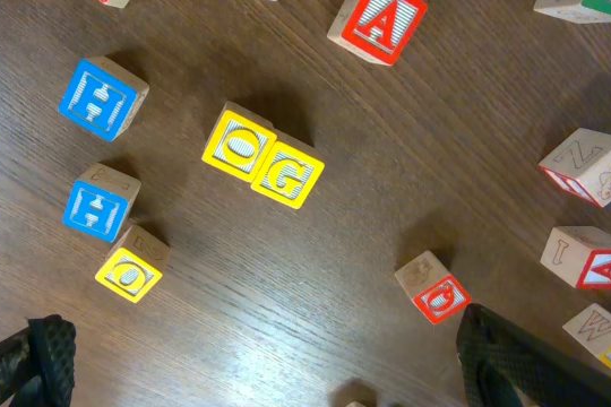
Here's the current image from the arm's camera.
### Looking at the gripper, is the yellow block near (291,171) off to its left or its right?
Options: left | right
right

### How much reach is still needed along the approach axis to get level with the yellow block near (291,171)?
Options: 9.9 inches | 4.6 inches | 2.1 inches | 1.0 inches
4.6 inches

